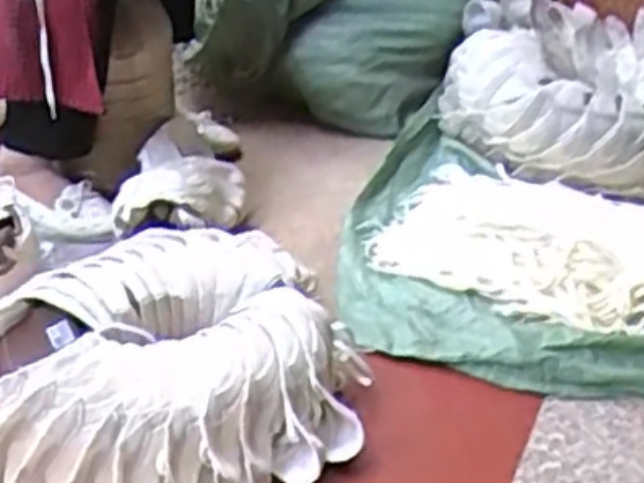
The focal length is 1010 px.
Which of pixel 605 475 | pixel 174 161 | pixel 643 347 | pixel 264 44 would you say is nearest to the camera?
pixel 605 475

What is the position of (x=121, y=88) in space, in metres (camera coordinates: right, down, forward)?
(-0.285, -0.216, 1.406)

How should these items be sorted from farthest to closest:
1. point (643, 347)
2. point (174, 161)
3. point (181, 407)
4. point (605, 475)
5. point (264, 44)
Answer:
point (264, 44), point (174, 161), point (643, 347), point (605, 475), point (181, 407)

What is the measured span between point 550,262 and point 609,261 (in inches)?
2.84

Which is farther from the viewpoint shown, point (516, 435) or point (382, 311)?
point (382, 311)

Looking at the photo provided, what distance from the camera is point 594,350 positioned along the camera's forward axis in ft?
4.095

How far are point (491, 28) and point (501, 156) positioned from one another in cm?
19.6

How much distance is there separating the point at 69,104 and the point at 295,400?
515mm

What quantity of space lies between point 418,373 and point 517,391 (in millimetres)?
115

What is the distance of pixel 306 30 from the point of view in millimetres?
1607

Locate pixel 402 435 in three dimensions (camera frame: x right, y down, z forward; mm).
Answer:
(90, 217, 1157)

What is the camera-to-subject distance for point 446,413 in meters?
1.174

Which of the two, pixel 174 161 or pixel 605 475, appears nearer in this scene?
pixel 605 475

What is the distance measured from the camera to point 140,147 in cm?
145.6

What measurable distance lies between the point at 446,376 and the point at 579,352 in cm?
16.6

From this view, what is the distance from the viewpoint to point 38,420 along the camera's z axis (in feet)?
3.334

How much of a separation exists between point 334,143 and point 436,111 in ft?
0.621

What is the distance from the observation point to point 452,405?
46.52 inches

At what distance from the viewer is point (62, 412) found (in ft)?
3.335

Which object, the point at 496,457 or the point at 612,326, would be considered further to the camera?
the point at 612,326

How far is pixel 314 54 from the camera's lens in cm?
161.8

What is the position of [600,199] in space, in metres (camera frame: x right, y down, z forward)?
(0.383, -0.059, 1.417)

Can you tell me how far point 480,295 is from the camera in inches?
51.55
